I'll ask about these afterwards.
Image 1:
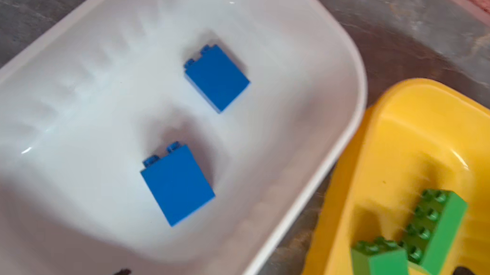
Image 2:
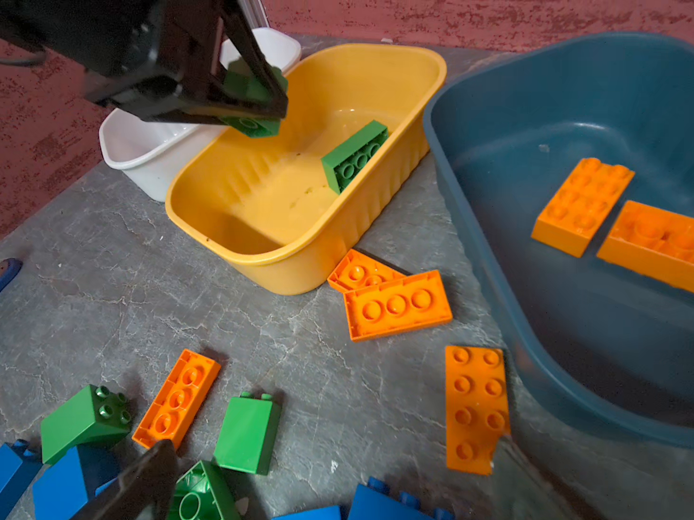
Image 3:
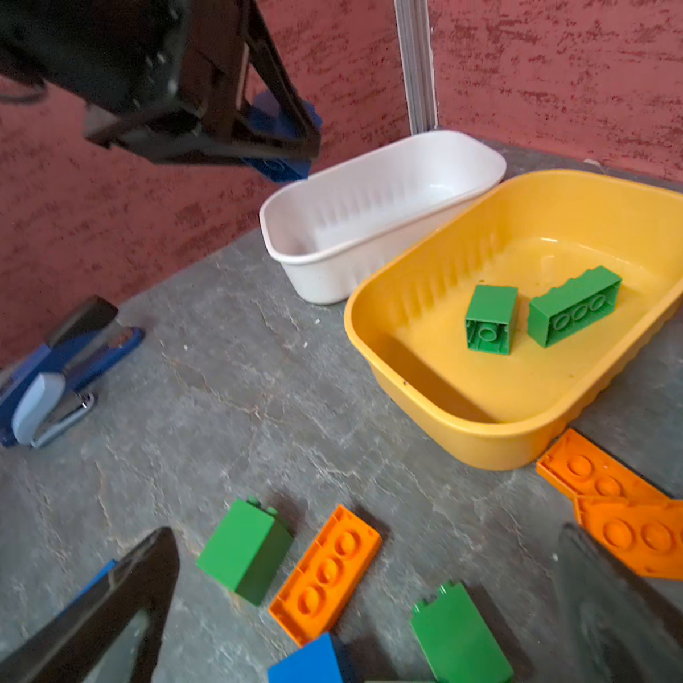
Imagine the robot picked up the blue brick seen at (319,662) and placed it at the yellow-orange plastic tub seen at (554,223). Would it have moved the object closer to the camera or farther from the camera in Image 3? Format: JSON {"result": "farther"}
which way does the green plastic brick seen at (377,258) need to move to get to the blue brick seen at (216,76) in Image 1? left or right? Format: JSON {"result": "left"}
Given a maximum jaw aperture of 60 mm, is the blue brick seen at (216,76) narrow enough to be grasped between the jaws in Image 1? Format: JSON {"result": true}
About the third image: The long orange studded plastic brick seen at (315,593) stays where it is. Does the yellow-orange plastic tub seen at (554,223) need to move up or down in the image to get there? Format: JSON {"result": "down"}
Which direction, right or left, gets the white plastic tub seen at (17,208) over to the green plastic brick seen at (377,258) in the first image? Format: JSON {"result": "right"}
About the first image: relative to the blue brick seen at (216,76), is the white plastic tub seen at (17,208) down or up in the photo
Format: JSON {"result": "down"}
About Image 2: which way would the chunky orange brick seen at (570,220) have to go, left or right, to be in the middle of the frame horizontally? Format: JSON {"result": "left"}
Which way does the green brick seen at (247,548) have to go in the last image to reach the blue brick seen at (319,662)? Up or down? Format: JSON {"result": "down"}
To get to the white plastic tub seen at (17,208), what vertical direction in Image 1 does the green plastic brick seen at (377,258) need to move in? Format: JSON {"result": "up"}
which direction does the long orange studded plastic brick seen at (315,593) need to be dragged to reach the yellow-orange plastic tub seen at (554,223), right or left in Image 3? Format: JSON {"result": "right"}
